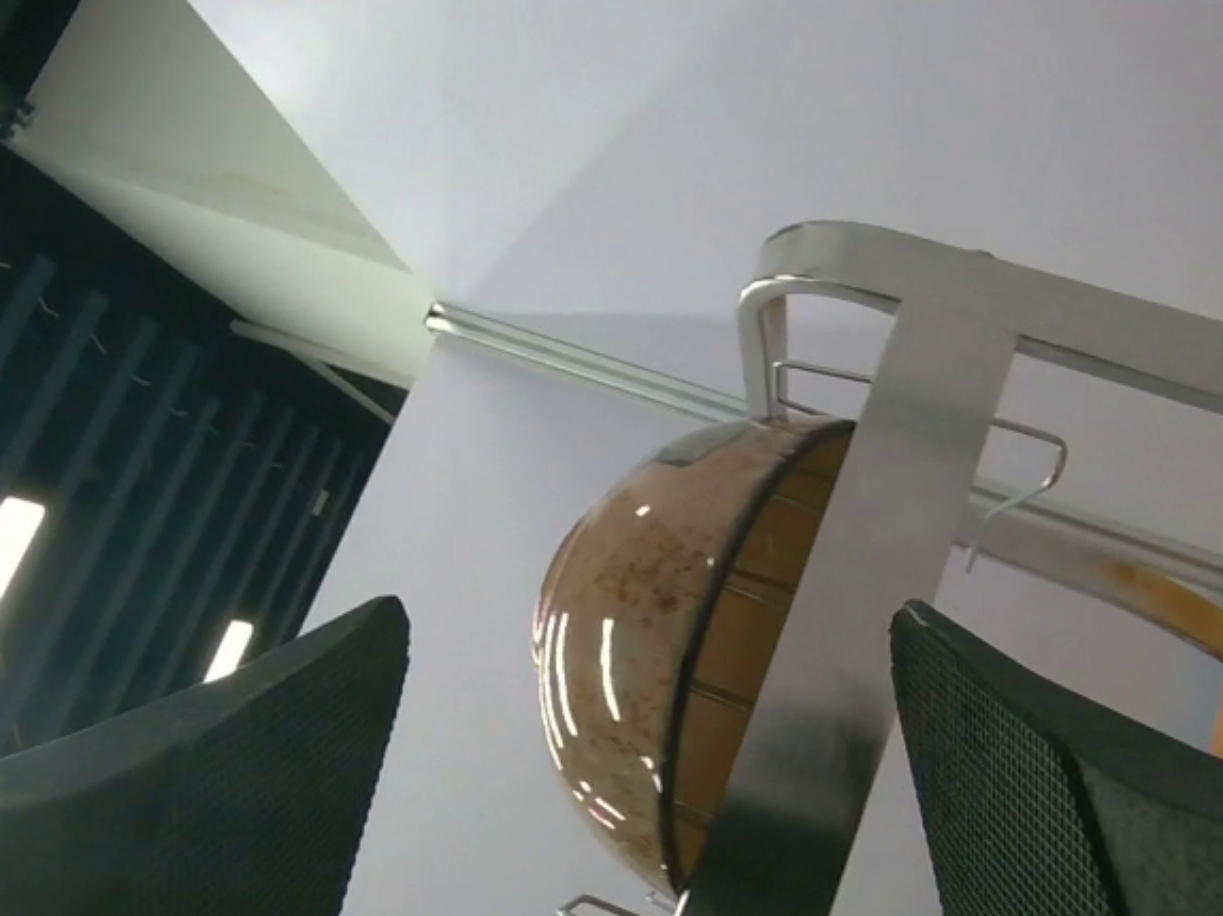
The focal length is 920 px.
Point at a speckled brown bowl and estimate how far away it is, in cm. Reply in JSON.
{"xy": [676, 567], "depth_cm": 19.4}
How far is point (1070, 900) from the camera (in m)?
0.08
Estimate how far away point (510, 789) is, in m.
0.97
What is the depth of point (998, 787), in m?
0.10
